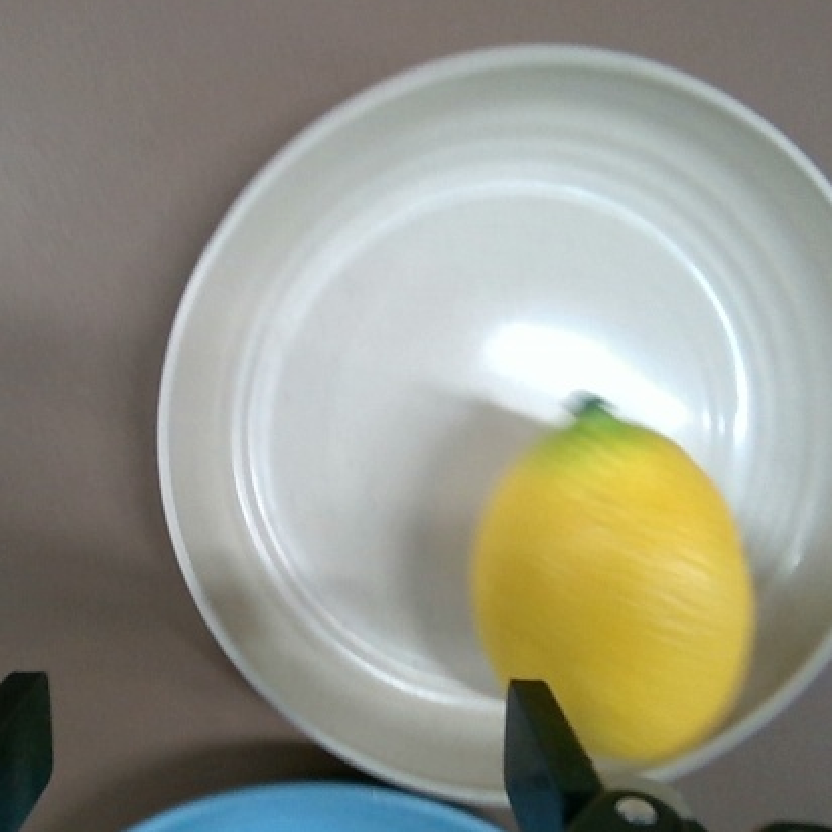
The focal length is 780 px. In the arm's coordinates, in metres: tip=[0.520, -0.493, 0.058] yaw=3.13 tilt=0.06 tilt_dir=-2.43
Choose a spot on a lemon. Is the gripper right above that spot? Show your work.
Lemon: at (611, 583)
Spot straight below the gripper: (283, 643)
Error right in the image ≈ 0.077 m
Error up in the image ≈ 0.023 m
Image right, in the arm's axes = (cos(yaw), sin(yaw)) = (cos(3.13), sin(3.13)) = (-1.000, 0.012)
Image up, in the arm's axes = (-sin(yaw), cos(yaw)) = (-0.012, -1.000)
Move = error right × image right + error up × image up = 0.077 × (-1.000, 0.012) + 0.023 × (-0.012, -1.000) = (-0.077, -0.022) m
Goal = tip + move = (0.520, -0.493) + (-0.077, -0.022) = (0.443, -0.515) m
Length of the move = √((-0.077)² + (-0.022)²) = 0.080 m
Lined up (within 0.02 m)? 0.080 ≥ 0.02, so no
